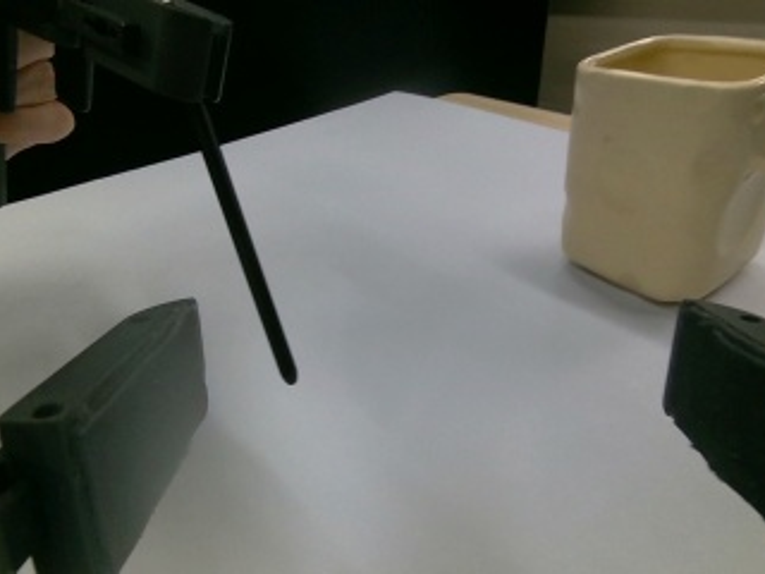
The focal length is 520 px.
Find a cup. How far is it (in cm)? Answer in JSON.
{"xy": [689, 101], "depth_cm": 20.3}
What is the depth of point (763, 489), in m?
0.072
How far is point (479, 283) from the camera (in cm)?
29.3
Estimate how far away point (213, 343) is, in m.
0.273
